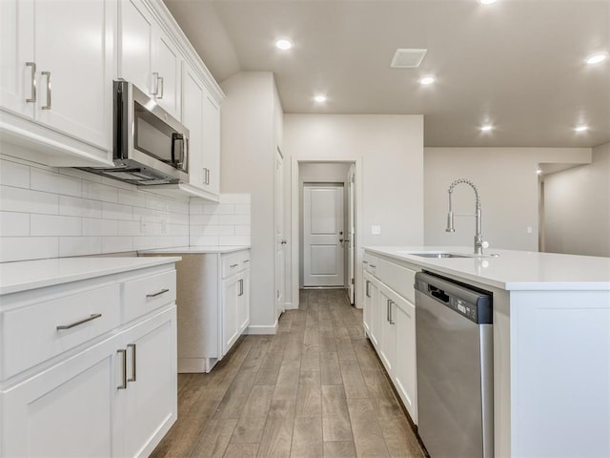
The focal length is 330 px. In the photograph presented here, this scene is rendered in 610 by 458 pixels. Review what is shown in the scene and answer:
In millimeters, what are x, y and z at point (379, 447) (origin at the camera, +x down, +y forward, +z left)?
(1007, 1532, -346)

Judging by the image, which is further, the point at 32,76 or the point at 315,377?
the point at 315,377

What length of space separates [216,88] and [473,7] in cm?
212

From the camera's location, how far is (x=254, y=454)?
4.86 ft

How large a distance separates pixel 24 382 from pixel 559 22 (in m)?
3.69

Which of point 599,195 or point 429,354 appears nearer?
point 429,354

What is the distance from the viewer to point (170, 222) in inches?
109

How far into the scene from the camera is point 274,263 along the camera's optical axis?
336 cm

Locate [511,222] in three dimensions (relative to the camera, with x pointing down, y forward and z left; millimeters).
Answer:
(-117, 6242, -3889)

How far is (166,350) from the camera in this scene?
4.71ft

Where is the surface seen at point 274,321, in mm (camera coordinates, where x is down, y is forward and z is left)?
(915, 3297, 308)

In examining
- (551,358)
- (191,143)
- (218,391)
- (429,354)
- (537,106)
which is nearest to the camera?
(551,358)

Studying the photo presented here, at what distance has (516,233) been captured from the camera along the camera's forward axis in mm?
6242

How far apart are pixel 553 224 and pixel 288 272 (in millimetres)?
6402

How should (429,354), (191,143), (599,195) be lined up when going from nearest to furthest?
(429,354), (191,143), (599,195)

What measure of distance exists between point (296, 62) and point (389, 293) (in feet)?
7.69

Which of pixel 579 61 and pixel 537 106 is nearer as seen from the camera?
pixel 579 61

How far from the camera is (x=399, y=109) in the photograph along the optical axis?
4.32 m

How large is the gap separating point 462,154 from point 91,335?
265 inches

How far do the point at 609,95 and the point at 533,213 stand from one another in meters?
2.71

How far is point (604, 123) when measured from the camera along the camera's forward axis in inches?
193

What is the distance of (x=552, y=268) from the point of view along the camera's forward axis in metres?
1.14

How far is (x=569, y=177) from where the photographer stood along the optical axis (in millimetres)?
6828
